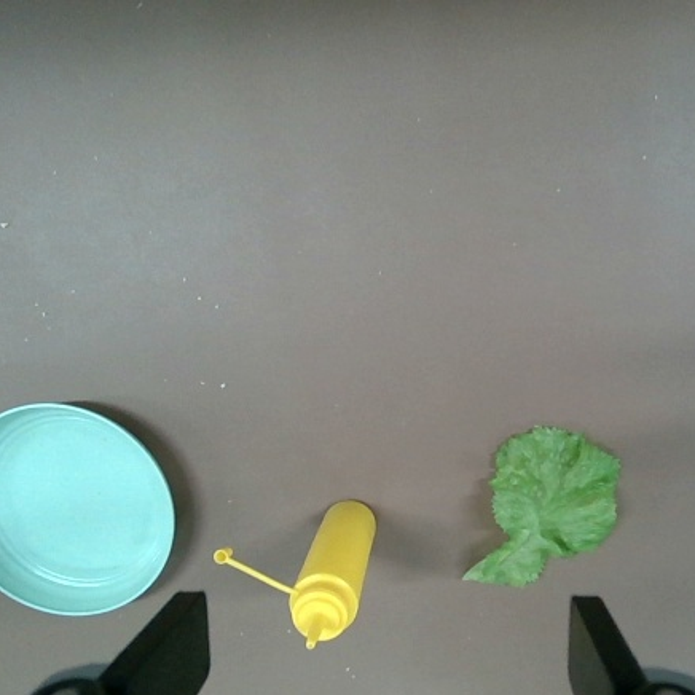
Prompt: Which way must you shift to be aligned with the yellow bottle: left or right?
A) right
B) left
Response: B

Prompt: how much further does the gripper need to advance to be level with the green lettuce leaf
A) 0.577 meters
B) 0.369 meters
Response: B

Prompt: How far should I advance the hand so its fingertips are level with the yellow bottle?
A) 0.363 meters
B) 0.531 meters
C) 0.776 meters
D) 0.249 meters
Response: D

